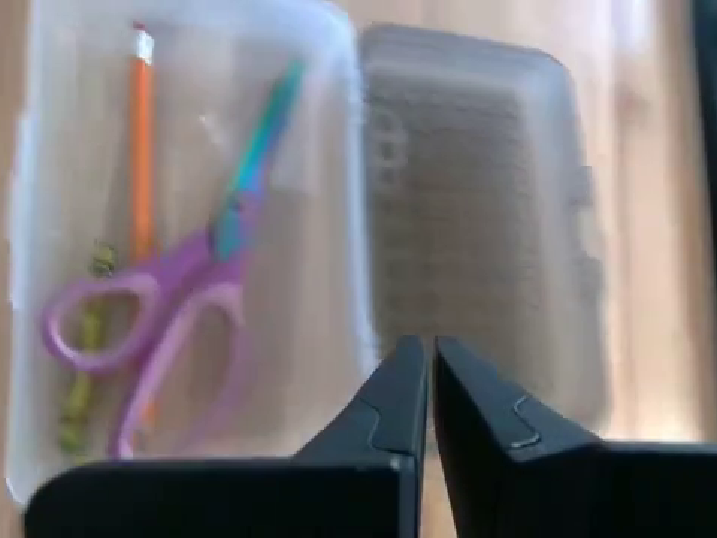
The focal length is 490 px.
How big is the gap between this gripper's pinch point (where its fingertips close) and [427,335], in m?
0.15

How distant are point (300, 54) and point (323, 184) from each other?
0.07 metres

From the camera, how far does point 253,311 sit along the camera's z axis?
230 mm

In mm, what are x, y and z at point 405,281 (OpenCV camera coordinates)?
(26, 7, 260)

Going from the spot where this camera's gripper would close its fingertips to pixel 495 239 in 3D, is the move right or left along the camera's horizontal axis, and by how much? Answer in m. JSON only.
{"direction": "right", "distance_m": 0.066}

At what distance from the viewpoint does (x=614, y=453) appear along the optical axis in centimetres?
3.4

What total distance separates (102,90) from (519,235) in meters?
0.23

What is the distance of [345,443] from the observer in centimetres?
6.0

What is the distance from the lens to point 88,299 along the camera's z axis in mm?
193

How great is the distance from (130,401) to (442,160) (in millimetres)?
200

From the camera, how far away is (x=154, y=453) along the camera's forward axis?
204 mm

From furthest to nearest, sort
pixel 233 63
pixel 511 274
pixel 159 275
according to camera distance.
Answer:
pixel 511 274, pixel 233 63, pixel 159 275

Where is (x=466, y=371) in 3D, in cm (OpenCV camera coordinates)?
(1.9, 1.8, 8.3)

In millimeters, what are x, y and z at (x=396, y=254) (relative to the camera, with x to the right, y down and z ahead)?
(21, -8, 261)

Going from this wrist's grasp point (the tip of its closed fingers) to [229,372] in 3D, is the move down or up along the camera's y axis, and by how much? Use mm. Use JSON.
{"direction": "down", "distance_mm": 27}

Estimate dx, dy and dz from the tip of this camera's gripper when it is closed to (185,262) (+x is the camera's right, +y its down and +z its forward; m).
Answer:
(-0.087, -0.022, 0.096)

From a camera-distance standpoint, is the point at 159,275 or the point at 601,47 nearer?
the point at 159,275

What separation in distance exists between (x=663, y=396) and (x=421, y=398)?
1.071 ft

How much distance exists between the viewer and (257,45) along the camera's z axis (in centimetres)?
25.4

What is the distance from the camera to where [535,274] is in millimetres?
288

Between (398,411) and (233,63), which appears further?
(233,63)

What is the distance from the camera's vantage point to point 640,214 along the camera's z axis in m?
0.34

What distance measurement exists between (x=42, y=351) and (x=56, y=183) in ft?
0.23

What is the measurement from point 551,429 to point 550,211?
25.4cm

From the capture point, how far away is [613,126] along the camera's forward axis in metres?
0.35

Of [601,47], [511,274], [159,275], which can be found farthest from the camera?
[601,47]
